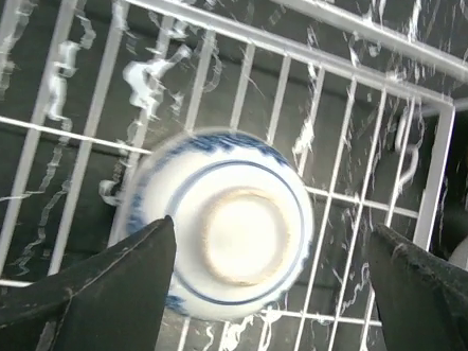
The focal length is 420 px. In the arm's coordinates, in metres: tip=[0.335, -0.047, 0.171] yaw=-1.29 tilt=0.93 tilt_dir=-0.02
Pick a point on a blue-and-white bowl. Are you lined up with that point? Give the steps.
Blue-and-white bowl: at (230, 227)
Where the gripper would land if lowered straight down: (229, 216)
Error right in the image: about 0.001 m
Error up in the image: about -0.005 m
Image right, in the arm's axes = (cos(yaw), sin(yaw)) = (cos(-1.29), sin(-1.29)) = (0.277, -0.961)
Image up, in the arm's axes = (-sin(yaw), cos(yaw)) = (0.961, 0.277)
Move = error right * image right + error up * image up = 0.001 * (0.277, -0.961) + (-0.005) * (0.961, 0.277) = (-0.005, -0.002) m
New position = tip + move = (0.335, -0.047) + (-0.005, -0.002) = (0.330, -0.049) m
Length of the move = sqrt((-0.005)^2 + (-0.002)^2) = 0.005 m
Lined up (within 0.02 m)? 0.005 < 0.02, so yes
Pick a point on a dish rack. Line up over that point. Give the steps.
Dish rack: at (367, 79)
Where the gripper would land if lowered straight down: (229, 216)
Error right in the image: about 0.116 m
Error up in the image: about 0.088 m
Image right, in the arm's axes = (cos(yaw), sin(yaw)) = (cos(-1.29), sin(-1.29)) = (0.277, -0.961)
Image up, in the arm's axes = (-sin(yaw), cos(yaw)) = (0.961, 0.277)
Move = error right * image right + error up * image up = 0.116 * (0.277, -0.961) + 0.088 * (0.961, 0.277) = (0.117, -0.087) m
New position = tip + move = (0.335, -0.047) + (0.117, -0.087) = (0.452, -0.134) m
Length of the move = sqrt(0.117^2 + (-0.087)^2) = 0.146 m
Lined up to begin with (within 0.02 m)? 0.146 >= 0.02, so no
